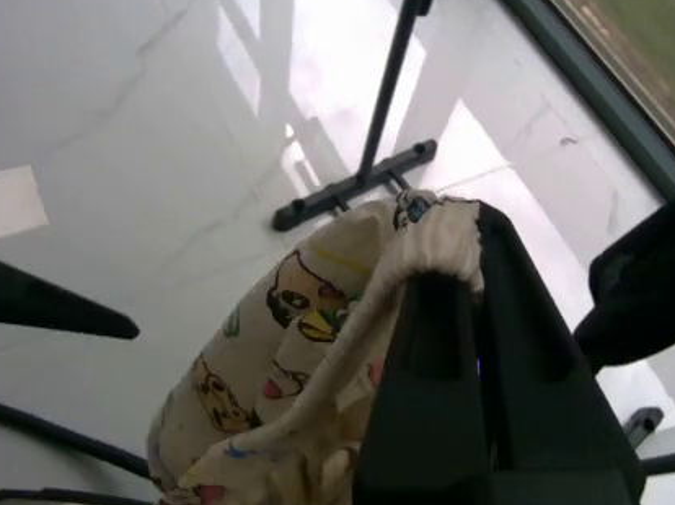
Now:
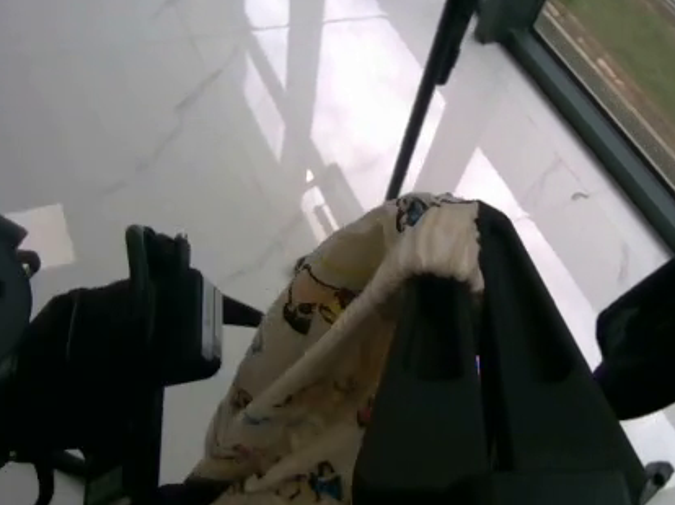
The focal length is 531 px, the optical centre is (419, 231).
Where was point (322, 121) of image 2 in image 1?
[299, 69]
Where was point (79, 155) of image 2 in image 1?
[31, 103]
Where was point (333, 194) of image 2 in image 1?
[313, 148]
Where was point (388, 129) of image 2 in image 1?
[367, 74]
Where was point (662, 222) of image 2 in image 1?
[653, 168]
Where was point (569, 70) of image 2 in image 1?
[557, 12]
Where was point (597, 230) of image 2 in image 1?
[585, 178]
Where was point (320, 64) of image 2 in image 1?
[292, 4]
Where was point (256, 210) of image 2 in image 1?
[228, 161]
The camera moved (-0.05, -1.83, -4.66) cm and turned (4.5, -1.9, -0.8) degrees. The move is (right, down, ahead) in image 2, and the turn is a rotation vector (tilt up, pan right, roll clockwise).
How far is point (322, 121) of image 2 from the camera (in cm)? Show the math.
Same point in image 1: (299, 69)
Lens distortion: small
Without the rotation = (299, 69) rotated by (-4.5, 1.9, 0.8) degrees = (322, 113)
Shift in y = 113 - 121 = -8 px, too small to triangulate
Depth ≈ 130.6 cm
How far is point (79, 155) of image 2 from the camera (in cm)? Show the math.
Same point in image 1: (31, 103)
Lens distortion: too large to triangulate
Depth ≈ 108.4 cm
